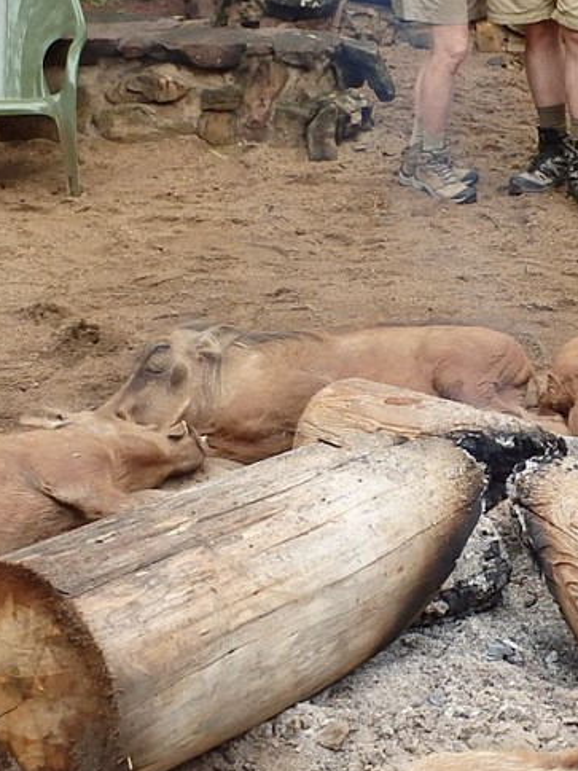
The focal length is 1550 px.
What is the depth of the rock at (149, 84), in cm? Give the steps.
Edge pixels: (110, 86), (192, 87)
Physical size ~ 35.7 cm
Apparent size = sqrt((192 - 110)**2 + (87 - 86)**2) = 82 px
Distance from the camera = focal length * physical size / apparent size = 1550 * 35.7 / 82 = 674.8 cm
